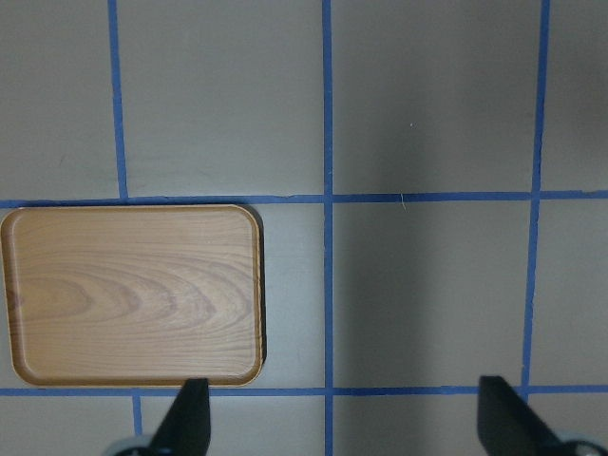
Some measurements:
Prompt: Estimate the straight-line distance from the gripper tips to the wooden tray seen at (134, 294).
Response: About 0.438 m straight-line.

